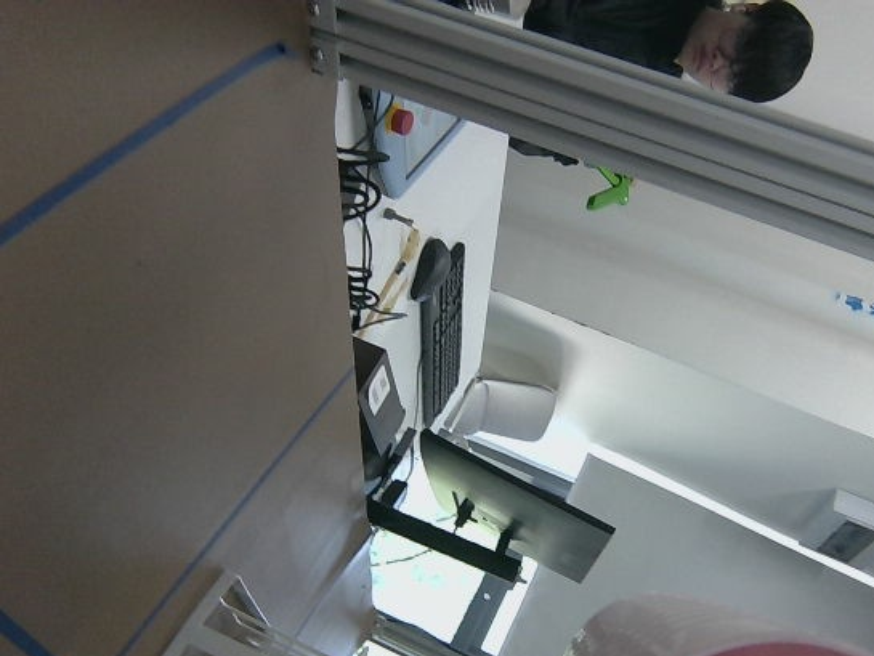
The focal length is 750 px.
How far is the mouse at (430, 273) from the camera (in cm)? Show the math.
Actual span ≈ 10.3 cm
Edge pixels: (421, 301), (442, 240)
Span in pixels = √((442 - 421)² + (301 - 240)²) = 65 px
Distance from the camera = focal length × actual span / span in pixels = 750 × 10.3 / 65 = 118.8 cm
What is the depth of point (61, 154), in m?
0.371
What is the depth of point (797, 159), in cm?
43.9
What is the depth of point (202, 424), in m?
0.591
